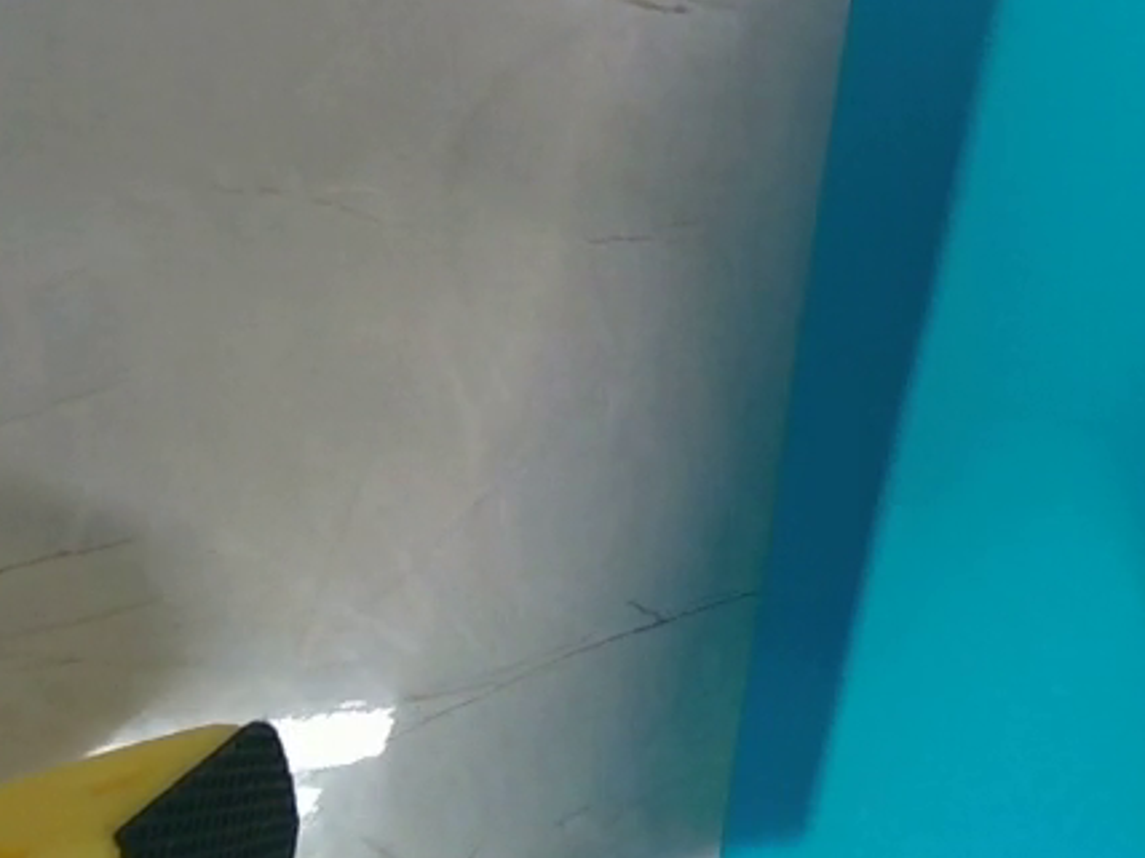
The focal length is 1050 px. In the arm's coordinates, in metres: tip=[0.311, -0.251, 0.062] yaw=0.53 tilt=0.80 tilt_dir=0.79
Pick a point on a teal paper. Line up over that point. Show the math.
Teal paper: pixel (1100, 402)
Spot straight below the gripper: (461, 614)
Error right in the picture ≈ 0.072 m
Error up in the picture ≈ 0.019 m
Picture right, in the arm's axes = (cos(yaw), sin(yaw)) = (cos(0.53), sin(0.53)) = (0.863, 0.506)
Picture up, in the arm's axes = (-sin(yaw), cos(yaw)) = (-0.506, 0.863)
Move = error right × picture right + error up × picture up = 0.072 × (0.863, 0.506) + 0.019 × (-0.506, 0.863) = (0.053, 0.053) m
Target = tip + move = (0.311, -0.251) + (0.053, 0.053) = (0.364, -0.198) m
Distance to move = √(0.053² + 0.053²) = 0.075 m
Lined up before moving (within 0.02 m)? 0.075 ≥ 0.02, so no
